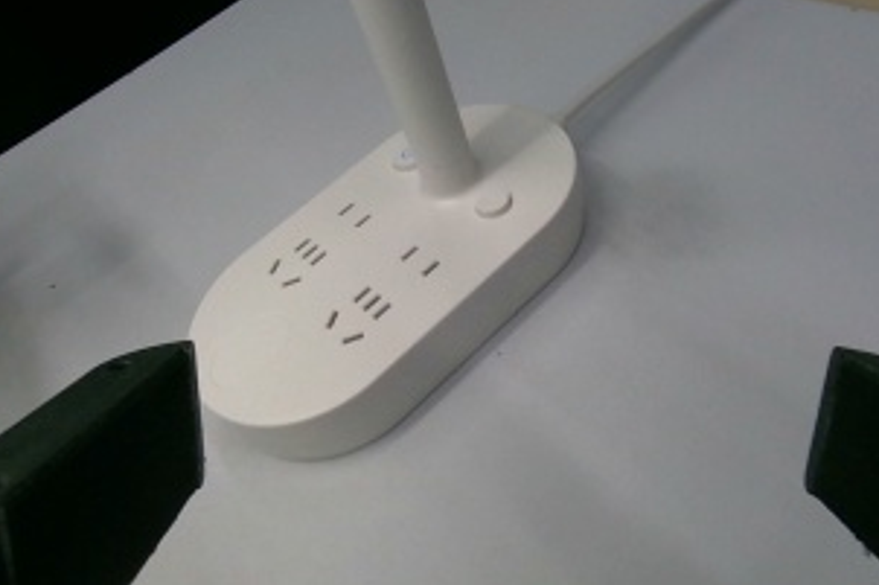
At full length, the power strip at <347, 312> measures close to 17.4 cm.
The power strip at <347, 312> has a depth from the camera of 23.4 cm.
